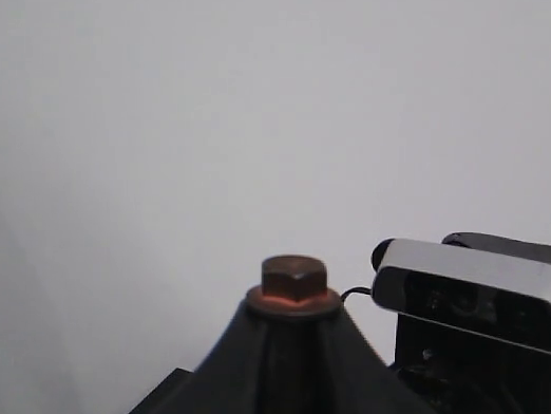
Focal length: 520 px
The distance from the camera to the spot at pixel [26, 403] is 96.7cm.
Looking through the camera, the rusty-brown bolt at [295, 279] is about 10.3cm away.
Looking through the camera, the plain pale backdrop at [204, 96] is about 71.1cm away.
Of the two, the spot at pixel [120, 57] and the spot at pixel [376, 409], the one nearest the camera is the spot at pixel [376, 409].
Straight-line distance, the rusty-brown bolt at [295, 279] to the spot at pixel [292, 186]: 61.2cm.
